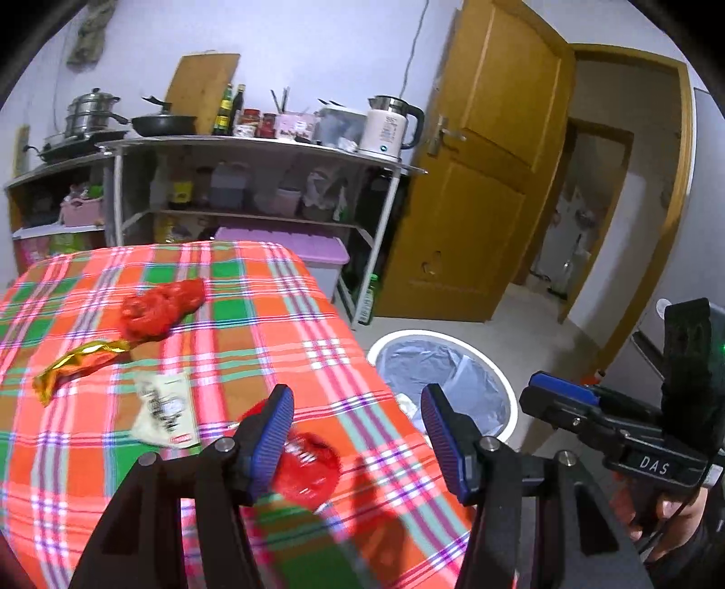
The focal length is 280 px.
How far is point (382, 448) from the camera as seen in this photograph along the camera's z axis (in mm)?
216

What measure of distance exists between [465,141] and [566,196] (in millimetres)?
2324

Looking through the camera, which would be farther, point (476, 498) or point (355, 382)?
point (355, 382)

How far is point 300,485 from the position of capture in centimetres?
17.0

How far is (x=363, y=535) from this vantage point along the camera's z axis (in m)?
0.148

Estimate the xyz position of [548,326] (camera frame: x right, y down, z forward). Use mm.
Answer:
(1573, 82, 1934)

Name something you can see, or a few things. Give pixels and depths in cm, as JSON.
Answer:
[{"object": "plaid tablecloth", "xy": [254, 335], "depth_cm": 29.2}, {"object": "crumpled red wrapper", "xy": [313, 467], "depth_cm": 18.5}, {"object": "white trash bin", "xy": [488, 366], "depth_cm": 43.5}]

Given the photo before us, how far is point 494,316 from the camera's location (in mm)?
1773

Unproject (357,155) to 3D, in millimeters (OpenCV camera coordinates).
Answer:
(-8, -522, 795)

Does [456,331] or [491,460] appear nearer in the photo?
[491,460]

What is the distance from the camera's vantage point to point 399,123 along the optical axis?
0.764m

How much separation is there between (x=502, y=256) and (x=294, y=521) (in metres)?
1.566

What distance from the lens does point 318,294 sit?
405mm

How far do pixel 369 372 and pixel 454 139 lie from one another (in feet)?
3.549

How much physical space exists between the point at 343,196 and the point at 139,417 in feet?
3.820

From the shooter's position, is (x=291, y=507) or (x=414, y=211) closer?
(x=291, y=507)

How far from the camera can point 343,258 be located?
1.060 m

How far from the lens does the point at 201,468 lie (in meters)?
0.060
